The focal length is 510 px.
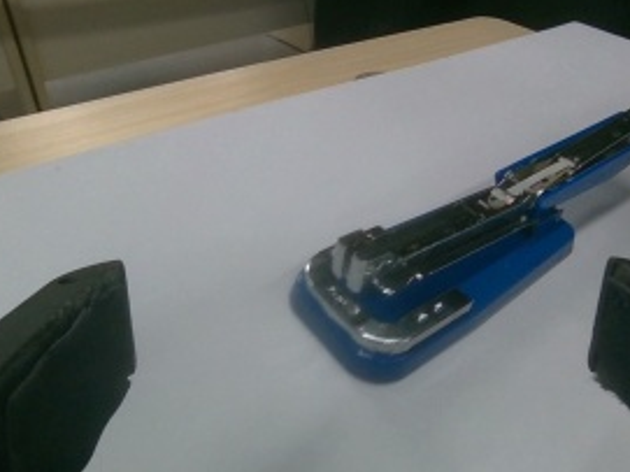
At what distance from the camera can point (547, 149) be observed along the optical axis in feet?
0.796

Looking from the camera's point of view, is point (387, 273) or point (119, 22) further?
point (119, 22)

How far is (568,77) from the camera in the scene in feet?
1.310

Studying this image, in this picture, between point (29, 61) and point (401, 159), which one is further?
point (29, 61)

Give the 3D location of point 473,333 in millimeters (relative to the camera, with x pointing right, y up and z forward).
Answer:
(61, -38, 195)

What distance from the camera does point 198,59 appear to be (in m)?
1.502

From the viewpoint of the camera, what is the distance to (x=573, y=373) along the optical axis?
184mm

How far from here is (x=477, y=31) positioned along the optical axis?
537mm

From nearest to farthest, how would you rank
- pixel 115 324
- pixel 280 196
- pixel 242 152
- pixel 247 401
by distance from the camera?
pixel 115 324 → pixel 247 401 → pixel 280 196 → pixel 242 152

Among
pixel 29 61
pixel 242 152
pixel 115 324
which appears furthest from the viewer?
pixel 29 61

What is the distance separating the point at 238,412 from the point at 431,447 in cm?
6.3

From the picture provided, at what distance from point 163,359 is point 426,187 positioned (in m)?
0.162

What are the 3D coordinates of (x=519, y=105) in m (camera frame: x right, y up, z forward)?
(0.143, 0.091, 0.355)

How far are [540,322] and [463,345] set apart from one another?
0.121 ft

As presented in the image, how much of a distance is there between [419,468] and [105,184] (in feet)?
0.633

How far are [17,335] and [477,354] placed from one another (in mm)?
160

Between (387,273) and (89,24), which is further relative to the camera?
(89,24)

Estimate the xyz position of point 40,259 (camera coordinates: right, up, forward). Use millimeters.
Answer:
(-114, -10, 208)

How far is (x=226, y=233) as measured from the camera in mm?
229

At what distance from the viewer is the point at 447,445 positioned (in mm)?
159

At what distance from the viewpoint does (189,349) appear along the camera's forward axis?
7.06 inches

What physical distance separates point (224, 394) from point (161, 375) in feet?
0.075

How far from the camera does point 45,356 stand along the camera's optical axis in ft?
0.217
